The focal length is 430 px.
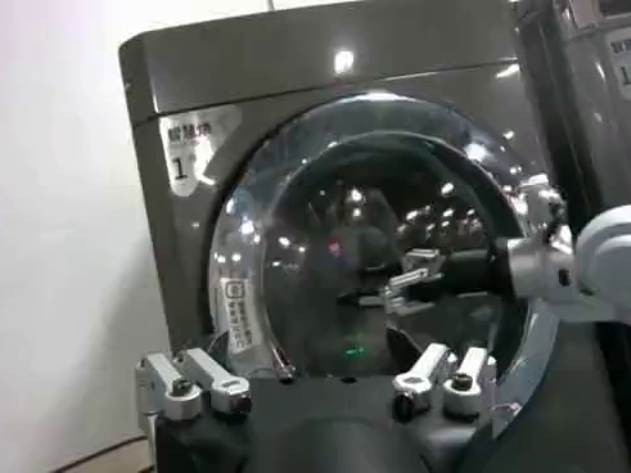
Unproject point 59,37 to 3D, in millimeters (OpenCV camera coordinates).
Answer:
(-935, -725, 1481)

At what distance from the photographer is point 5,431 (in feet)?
4.305

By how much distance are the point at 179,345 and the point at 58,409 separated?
1052 mm

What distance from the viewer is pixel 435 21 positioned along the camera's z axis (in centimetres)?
73.6

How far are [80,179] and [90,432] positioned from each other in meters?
0.870

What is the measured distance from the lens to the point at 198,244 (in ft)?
2.072

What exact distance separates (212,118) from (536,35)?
63.8 centimetres

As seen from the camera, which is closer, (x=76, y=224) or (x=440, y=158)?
(x=440, y=158)

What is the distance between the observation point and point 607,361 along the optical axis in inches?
30.54

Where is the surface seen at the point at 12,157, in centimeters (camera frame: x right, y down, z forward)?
(-105.9, -27.6, 140.4)

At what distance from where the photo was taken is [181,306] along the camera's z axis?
2.072 ft

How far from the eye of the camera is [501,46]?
2.507ft

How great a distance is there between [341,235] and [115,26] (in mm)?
1393

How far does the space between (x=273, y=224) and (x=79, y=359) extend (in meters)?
1.137

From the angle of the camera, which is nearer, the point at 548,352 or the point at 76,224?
the point at 548,352

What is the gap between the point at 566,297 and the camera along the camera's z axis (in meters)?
0.426

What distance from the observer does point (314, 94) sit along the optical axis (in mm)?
673

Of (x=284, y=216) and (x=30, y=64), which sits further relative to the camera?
(x=30, y=64)

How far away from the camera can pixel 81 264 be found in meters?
1.420

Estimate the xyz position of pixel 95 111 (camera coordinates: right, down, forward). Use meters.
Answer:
(-0.798, -0.454, 1.483)

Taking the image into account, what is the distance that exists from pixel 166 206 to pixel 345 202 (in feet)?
0.929
